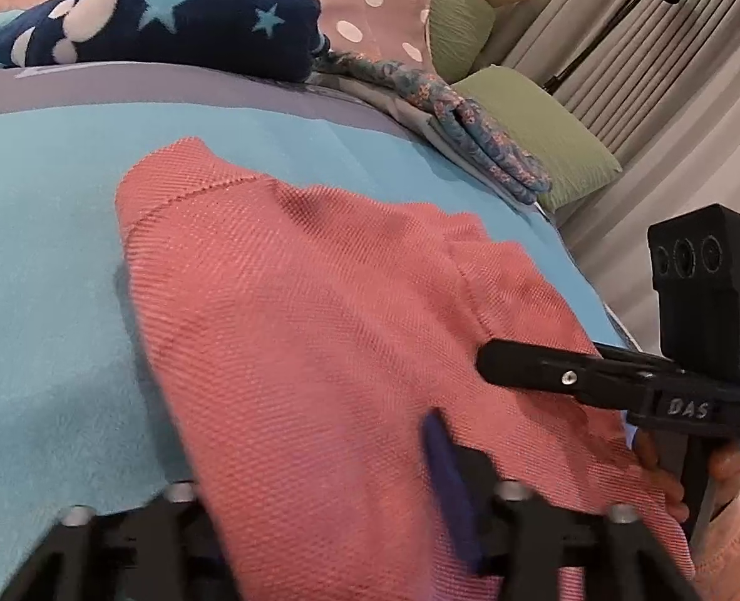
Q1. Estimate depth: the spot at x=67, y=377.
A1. 78 millimetres from the camera.

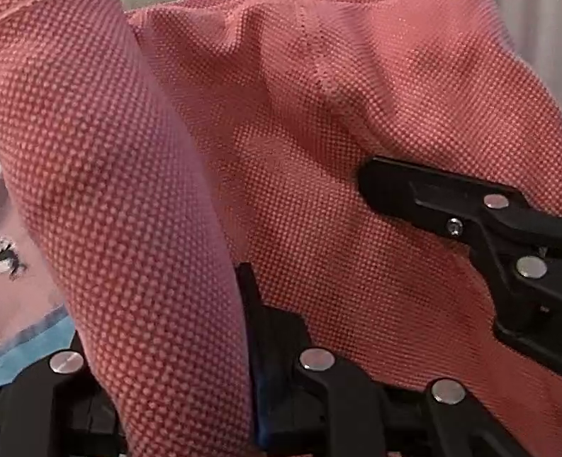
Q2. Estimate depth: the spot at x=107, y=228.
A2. 78 millimetres from the camera.

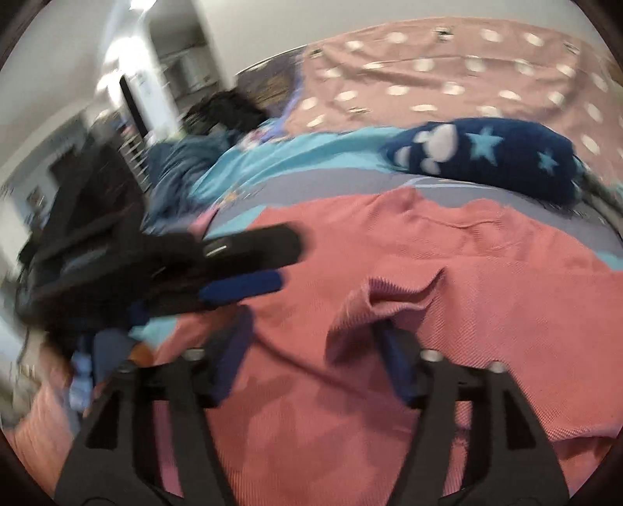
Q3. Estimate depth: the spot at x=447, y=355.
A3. 110 millimetres from the camera.

